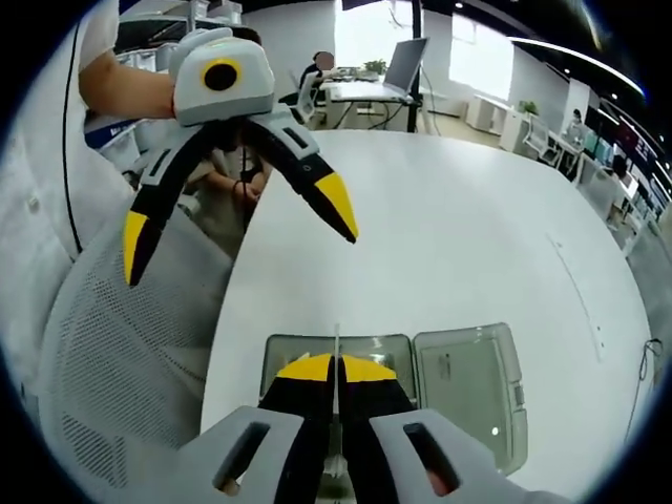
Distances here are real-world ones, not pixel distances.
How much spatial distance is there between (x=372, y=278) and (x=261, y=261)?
0.139 m

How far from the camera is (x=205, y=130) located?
12.8cm

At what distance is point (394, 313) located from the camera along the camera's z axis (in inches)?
8.84

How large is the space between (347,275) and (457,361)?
0.153 meters

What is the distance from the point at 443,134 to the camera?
2.690m

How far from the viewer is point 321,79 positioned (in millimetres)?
2079

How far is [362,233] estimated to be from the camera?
11.91 inches

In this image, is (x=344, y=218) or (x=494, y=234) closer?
(x=344, y=218)

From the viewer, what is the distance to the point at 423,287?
0.799 ft

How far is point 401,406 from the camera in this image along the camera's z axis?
61 millimetres

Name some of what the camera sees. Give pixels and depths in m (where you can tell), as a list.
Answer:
- divider (337,345)
- mesh chair (125,337)
- box (275,350): 0.162 m

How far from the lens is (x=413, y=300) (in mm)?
233

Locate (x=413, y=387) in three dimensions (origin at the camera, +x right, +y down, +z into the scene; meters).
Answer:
(0.058, 0.100, 0.142)

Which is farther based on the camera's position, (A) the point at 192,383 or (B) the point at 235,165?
(B) the point at 235,165

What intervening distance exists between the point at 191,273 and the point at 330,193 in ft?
0.631

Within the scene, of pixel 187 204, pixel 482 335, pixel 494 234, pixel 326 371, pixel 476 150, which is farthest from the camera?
pixel 187 204

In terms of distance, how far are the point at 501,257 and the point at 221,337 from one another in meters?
0.386

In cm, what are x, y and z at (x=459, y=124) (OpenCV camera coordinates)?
(239.1, -259.8, 329.4)
